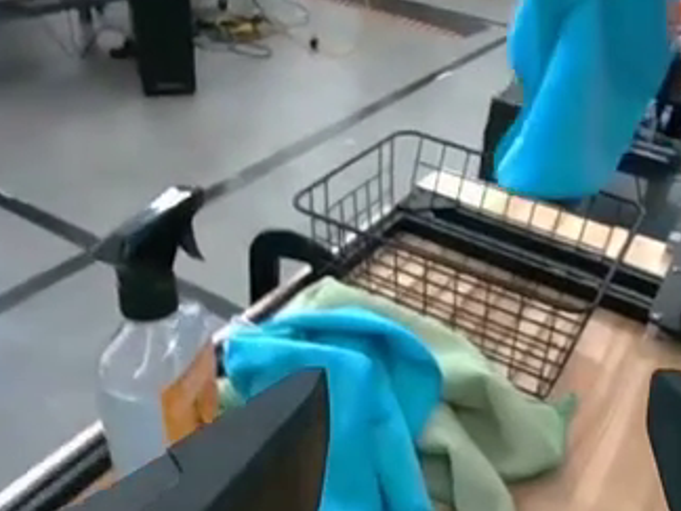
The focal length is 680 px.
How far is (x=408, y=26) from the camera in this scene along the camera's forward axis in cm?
484.4

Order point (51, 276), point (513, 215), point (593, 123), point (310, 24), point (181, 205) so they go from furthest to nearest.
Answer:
point (310, 24)
point (51, 276)
point (513, 215)
point (593, 123)
point (181, 205)

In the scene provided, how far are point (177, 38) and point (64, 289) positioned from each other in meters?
1.702

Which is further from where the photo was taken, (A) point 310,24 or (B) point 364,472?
(A) point 310,24

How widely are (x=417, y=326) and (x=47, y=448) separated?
1.311 meters

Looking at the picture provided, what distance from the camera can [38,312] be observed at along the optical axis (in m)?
2.017

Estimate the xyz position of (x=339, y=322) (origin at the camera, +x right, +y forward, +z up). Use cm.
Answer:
(0.1, 52.8, -5.2)

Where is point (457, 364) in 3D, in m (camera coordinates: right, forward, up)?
(0.094, 0.538, -0.088)

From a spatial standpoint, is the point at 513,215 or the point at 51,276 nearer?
the point at 513,215

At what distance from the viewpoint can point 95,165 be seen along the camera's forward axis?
9.229 feet

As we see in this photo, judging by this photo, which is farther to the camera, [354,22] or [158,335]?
[354,22]

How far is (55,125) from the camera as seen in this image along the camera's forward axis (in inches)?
122.40

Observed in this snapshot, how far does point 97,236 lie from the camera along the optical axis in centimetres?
237.9

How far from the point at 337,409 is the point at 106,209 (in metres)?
2.227

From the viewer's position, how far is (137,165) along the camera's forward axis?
283.4 centimetres

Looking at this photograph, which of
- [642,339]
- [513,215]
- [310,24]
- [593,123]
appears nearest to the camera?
[593,123]

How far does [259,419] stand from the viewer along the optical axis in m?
0.085

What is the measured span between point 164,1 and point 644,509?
3.284 meters

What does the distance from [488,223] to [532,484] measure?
0.374 m

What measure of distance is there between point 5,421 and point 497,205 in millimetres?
1346

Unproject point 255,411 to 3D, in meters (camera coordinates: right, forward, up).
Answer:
(-0.010, 0.087, -0.020)

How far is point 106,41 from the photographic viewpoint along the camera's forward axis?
13.178 feet

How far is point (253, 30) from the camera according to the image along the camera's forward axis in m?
4.278
